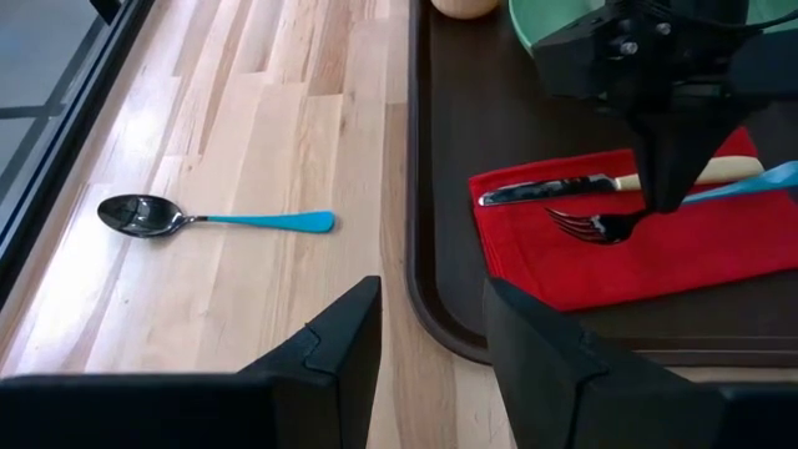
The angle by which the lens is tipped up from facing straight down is 30°.
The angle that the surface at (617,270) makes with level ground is 3°.
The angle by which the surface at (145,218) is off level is 23°.
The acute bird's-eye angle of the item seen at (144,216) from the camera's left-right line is 0°.
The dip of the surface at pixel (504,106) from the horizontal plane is 0°.
